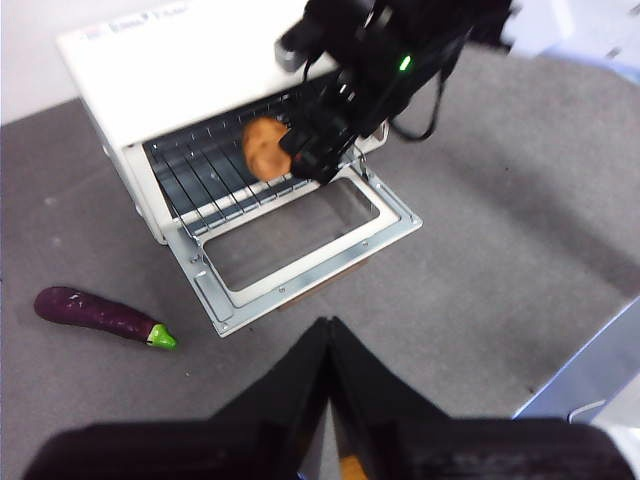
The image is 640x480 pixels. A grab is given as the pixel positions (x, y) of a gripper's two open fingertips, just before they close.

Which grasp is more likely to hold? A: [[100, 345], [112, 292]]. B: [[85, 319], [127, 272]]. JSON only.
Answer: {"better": "A", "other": "finger_hits_object"}

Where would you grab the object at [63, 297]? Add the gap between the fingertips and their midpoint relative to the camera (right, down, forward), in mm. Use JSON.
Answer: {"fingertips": [[99, 342], [121, 299]], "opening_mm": 54, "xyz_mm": [-253, 93, 534]}

